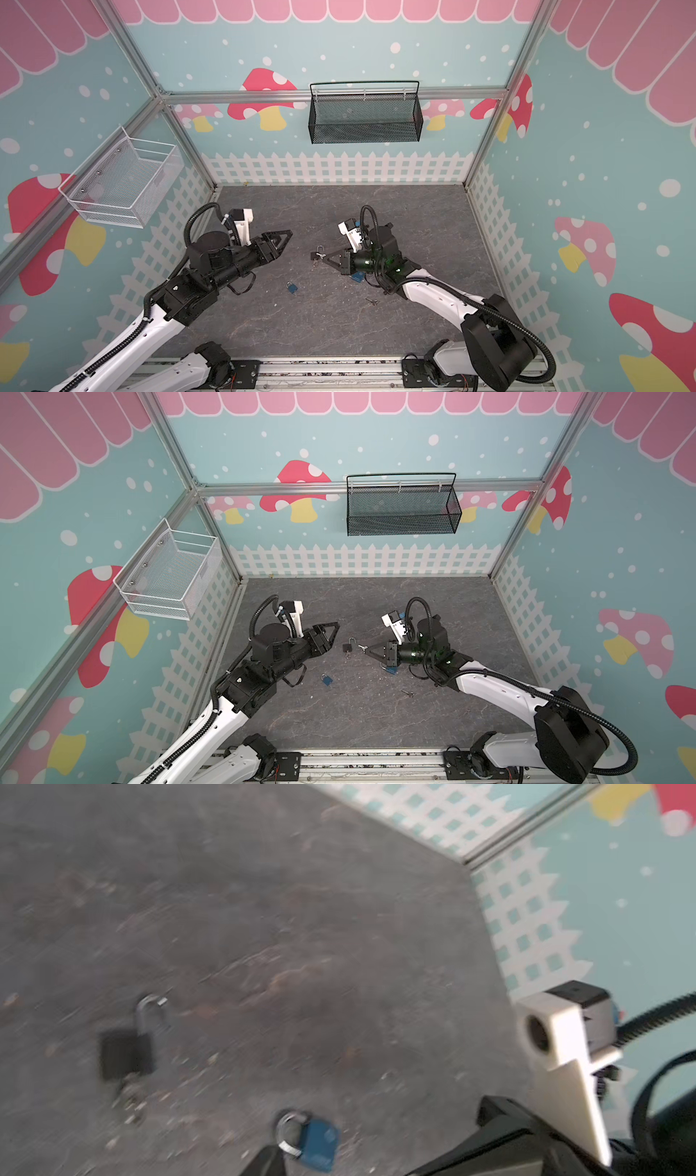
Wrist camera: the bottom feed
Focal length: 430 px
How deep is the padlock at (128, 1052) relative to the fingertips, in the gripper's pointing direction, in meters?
0.186 meters

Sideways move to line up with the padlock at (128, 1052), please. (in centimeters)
Left 20.6 centimeters

